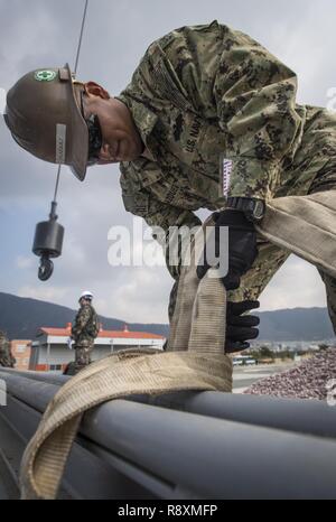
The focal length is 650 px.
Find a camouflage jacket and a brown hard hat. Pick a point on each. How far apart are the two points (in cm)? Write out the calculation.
Camouflage jacket: at (207, 124), depth ~ 157.6 cm
Brown hard hat: at (49, 118), depth ~ 161.1 cm
Difference across the image ~ 38.8 cm
Depth difference = 161.1 - 157.6 = 3.5 cm
Straight-line distance = sqrt(difference across the image**2 + depth difference**2) = sqrt(38.8**2 + 3.5**2) = 39.0 cm
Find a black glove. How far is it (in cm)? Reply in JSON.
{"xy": [235, 246], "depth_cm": 127.2}
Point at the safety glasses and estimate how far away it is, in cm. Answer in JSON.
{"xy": [92, 134], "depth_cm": 162.3}
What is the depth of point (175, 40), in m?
1.51
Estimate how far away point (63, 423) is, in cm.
91.6
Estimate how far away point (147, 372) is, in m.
1.00
